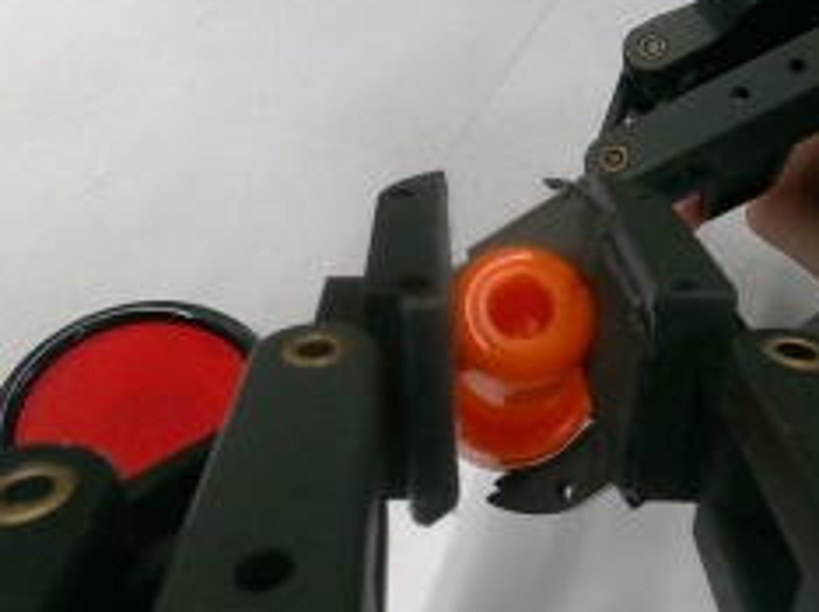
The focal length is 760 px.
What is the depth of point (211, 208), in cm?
23.2
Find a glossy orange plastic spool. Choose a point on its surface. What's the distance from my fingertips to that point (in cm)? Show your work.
Where the fingertips would meet: at (495, 278), depth ≈ 10.8 cm
Glossy orange plastic spool: at (519, 299), depth ≈ 9.8 cm
Ahead = object depth - fingertip depth = 9.8 - 10.8 = -1.0 cm
Right of the fingertips ≈ 0.3 cm
Down from the fingertips ≈ 0.3 cm
Total distance = √(ahead² + right² + down²) = √((-1.0)² + 0.3² + 0.3²) = 1.1 cm
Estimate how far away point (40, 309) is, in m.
0.203
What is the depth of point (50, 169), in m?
0.231
